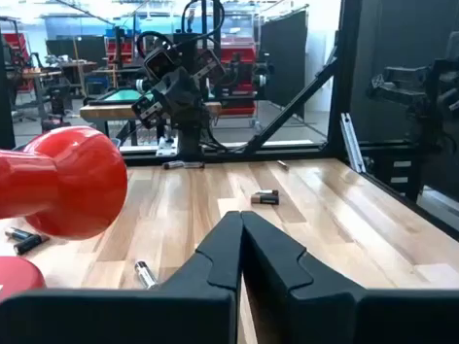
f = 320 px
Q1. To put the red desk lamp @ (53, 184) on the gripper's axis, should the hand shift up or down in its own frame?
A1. Go down.

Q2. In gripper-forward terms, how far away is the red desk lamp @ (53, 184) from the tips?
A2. Roughly 16.0 centimetres ahead of the tips.

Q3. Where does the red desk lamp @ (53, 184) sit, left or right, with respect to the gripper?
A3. Confirmed: left.

